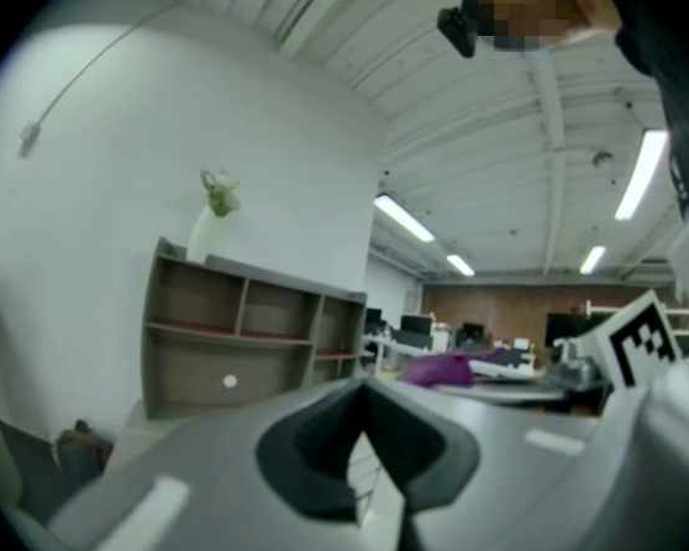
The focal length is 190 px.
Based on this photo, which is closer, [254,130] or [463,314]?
[254,130]

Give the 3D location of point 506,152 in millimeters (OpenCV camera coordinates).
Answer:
(1515, -1221, 1234)

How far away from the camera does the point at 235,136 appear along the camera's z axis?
0.664m

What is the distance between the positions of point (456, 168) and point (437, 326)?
2.203 metres

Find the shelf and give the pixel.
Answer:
[248,331]

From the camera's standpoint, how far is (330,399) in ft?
0.241

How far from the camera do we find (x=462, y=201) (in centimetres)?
217.7

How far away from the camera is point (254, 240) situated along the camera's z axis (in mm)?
732

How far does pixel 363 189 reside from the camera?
1.124m

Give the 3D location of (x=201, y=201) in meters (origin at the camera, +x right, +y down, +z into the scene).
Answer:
(-0.541, -0.283, 0.599)

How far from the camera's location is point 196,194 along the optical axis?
1.924 ft

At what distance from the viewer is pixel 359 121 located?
1.133m

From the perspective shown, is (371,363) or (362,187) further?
(371,363)

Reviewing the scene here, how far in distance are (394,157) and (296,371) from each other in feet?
6.969

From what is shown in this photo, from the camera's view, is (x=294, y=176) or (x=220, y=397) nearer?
(x=220, y=397)

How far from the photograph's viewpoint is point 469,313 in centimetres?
438.5

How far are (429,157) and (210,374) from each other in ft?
7.833

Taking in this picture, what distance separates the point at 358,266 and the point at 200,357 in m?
0.876

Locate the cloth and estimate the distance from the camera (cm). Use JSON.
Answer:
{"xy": [438, 371], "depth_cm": 12.8}
